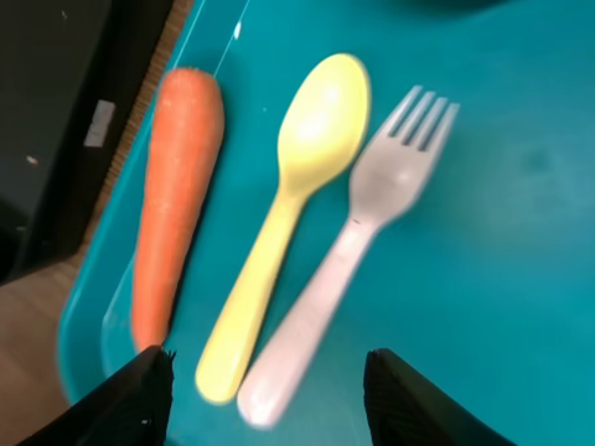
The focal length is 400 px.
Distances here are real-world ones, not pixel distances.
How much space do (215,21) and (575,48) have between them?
14.2cm

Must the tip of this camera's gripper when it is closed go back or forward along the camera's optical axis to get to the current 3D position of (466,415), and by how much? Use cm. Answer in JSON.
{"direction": "back", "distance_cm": 3.0}

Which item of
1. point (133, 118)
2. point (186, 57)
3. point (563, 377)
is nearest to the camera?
point (563, 377)

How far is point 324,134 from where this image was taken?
163 millimetres

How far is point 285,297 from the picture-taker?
0.590 ft

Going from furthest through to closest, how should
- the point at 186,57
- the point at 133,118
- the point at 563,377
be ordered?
the point at 133,118 → the point at 186,57 → the point at 563,377

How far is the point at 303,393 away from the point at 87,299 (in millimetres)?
119

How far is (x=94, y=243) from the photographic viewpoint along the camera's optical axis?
194mm

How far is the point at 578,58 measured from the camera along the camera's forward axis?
0.486 ft

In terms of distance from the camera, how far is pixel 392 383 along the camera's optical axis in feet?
0.258

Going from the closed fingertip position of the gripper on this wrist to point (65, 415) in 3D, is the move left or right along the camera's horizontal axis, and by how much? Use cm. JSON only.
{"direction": "left", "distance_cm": 2.9}

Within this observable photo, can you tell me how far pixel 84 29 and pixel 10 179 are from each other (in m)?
0.095

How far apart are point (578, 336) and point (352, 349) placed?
3.21 inches

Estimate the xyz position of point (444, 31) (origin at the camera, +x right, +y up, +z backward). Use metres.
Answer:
(0.056, 0.074, -0.158)

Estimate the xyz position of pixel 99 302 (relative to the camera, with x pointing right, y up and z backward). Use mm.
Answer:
(-104, -42, -204)

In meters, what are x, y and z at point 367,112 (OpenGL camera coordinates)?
(0.028, 0.045, -0.166)

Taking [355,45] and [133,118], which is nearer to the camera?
[355,45]

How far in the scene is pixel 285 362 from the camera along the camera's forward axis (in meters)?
0.173

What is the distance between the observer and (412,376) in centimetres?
7.8

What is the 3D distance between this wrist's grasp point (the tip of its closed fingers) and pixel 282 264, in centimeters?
8.6

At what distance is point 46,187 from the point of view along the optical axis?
17.6 cm

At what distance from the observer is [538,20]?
15.1 centimetres

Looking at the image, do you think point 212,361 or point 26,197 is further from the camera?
point 26,197

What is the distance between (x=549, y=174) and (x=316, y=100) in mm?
90

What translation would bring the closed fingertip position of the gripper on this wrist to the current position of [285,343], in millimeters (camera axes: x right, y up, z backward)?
(2, -18, -79)

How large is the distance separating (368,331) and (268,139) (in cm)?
9.3
